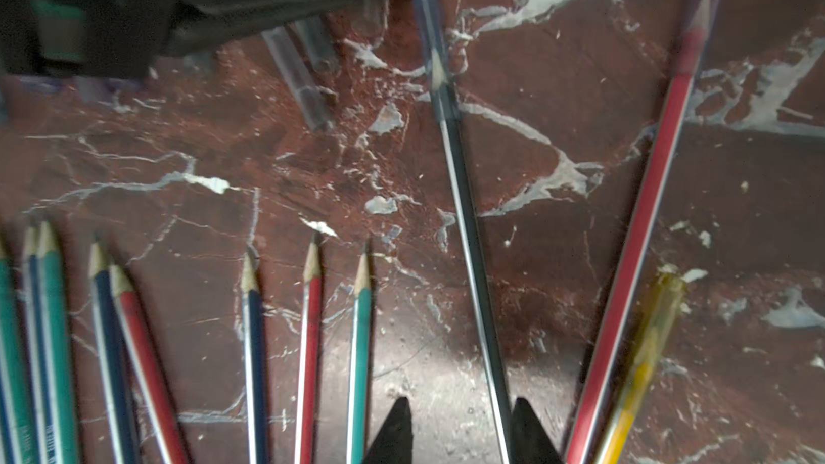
**Question:** Should the jaws be shifted right to match up with the tip cap at column 429, row 29?
**Answer:** no

**Question:** How far sideways, vertically and forward or back is the dark pencil at column 465, row 217 from the tool tip, in m?
**Answer:** 0.002 m to the right, 0.032 m up, 0.053 m forward

**Question:** What forward distance along the gripper's axis separates the fingertips from the tip cap at column 429, row 29, in m?
**Answer:** approx. 0.084 m

**Question:** How far do the fingertips need to slide left or right to match up with the bare-tipped pencils at column 308, row 343, in m?
**Answer:** 0.062 m to the left

**Question:** Is the yellow pencil at column 638, row 370 leftwards compared to the claw?
**Answer:** no

